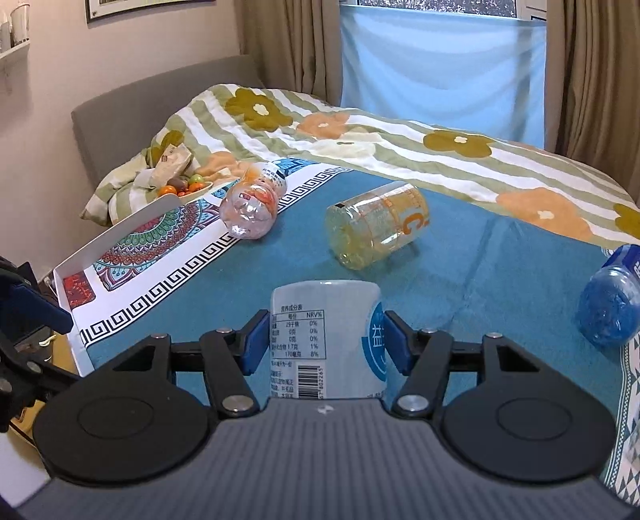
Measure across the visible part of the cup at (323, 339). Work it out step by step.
Actual size ≈ 4.8 cm
Edges: (270, 340), (383, 338)
Size in the image = √((383 − 270)² + (340 − 338)²) = 113 px
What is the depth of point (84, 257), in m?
0.275
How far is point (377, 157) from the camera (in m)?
0.927
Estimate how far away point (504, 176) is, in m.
0.767
